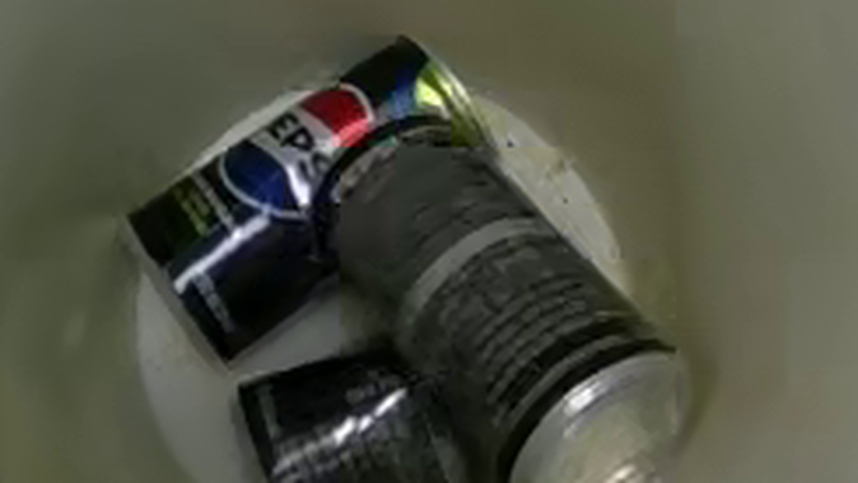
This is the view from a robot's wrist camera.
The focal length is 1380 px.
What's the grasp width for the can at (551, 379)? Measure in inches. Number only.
1.9
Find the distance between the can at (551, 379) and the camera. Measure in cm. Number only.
31.7
